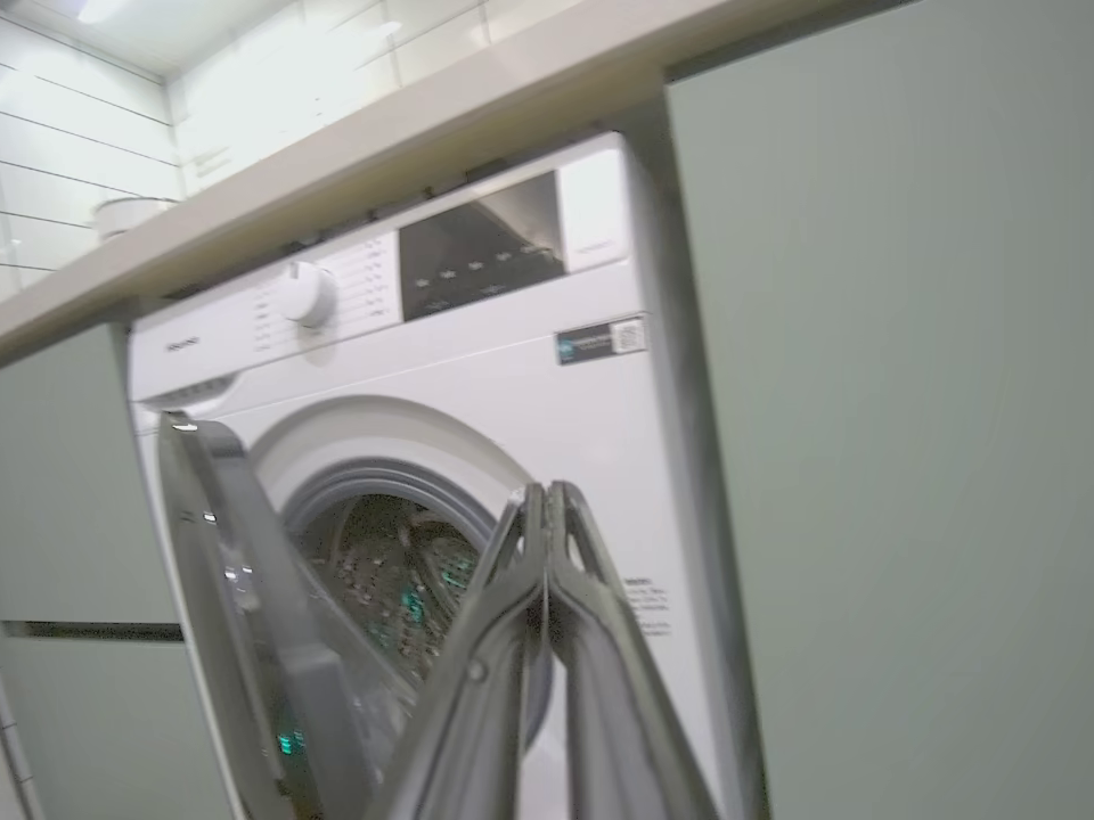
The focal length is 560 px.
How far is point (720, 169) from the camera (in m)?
0.376
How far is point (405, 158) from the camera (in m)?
0.463
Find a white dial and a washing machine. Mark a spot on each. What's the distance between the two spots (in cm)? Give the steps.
White dial: pixel (308, 286), depth: about 50.9 cm
Washing machine: pixel (449, 360), depth: about 47.0 cm
Difference in the image plane: about 15.6 cm
Depth difference = 50.9 - 47.0 = 3.9 cm
Total distance = sqrt(difference in the image plane^2 + depth difference^2) = sqrt(15.6^2 + 3.9^2) = 16.1 cm
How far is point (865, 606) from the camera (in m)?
0.388
